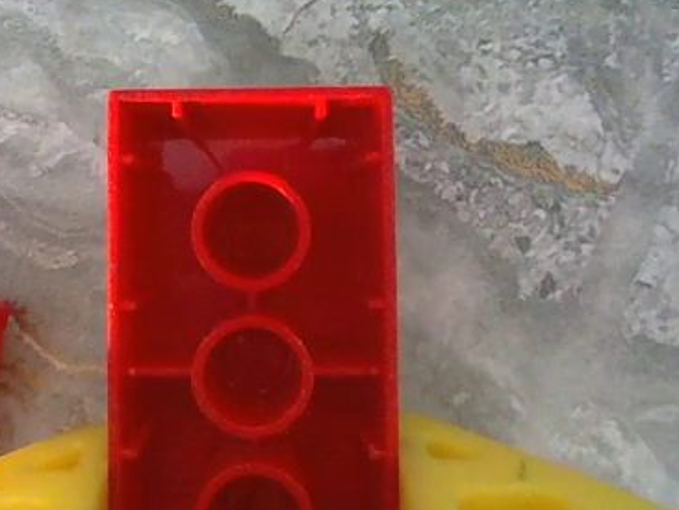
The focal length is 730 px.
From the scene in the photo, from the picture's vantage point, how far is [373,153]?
0.079 metres

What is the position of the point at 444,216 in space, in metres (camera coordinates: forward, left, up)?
(0.105, -0.015, 0.006)

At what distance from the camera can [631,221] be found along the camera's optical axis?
108mm

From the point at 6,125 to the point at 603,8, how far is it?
8.8 cm

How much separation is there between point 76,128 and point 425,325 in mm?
57

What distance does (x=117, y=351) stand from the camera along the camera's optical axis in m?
0.075

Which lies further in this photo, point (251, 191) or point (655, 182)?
point (655, 182)

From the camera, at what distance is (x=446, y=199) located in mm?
105

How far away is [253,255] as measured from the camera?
80mm

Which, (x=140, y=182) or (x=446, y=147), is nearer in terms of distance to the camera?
(x=140, y=182)

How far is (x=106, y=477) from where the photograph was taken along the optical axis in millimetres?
79

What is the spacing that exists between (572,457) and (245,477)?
5.1 centimetres

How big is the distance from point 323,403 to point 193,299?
1.8cm

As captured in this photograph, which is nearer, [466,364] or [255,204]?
[255,204]

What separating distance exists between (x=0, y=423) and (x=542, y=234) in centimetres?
8.2

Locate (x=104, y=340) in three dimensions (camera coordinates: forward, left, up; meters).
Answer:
(0.102, 0.034, -0.012)

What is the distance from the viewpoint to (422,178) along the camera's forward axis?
10.5 cm

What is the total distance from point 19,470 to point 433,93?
0.072m

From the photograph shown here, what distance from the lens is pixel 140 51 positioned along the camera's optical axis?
100 mm

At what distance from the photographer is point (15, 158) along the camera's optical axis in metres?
0.099

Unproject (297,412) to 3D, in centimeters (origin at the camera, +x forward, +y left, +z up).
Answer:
(7.6, 0.4, -1.6)
